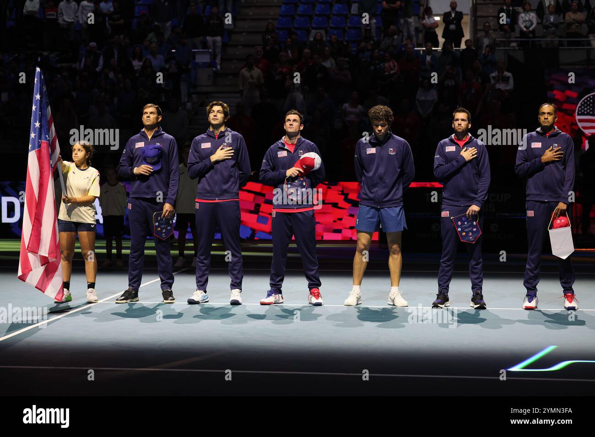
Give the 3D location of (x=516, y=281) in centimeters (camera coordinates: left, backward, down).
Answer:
(-315, -1019, 91)

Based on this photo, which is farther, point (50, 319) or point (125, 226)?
point (125, 226)

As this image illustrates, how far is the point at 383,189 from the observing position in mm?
7895

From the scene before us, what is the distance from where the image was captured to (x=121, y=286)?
9.52 metres

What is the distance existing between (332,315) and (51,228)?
10.1ft

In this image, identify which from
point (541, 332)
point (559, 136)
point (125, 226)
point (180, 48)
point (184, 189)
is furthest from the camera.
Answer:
point (180, 48)

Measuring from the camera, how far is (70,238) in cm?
810

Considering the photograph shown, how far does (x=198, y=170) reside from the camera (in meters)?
7.96

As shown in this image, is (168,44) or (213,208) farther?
(168,44)

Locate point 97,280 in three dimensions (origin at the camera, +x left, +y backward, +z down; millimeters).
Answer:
(2842, -10062, 889)

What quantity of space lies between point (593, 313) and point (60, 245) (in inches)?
232

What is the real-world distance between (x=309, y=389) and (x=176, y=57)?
16341 millimetres

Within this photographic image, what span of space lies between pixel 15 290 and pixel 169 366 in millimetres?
4823

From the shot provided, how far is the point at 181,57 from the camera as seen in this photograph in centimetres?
1962

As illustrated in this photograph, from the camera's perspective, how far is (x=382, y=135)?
313 inches

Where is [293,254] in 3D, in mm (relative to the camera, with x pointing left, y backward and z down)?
(85, -13852, 713)

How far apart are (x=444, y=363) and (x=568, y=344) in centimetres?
134

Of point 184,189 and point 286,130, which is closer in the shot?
point 286,130

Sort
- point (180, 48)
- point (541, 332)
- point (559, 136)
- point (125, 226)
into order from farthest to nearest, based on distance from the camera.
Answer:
point (180, 48)
point (125, 226)
point (559, 136)
point (541, 332)

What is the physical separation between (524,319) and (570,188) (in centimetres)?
160

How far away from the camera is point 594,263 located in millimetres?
12203

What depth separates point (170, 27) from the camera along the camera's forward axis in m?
21.8

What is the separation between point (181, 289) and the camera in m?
9.30
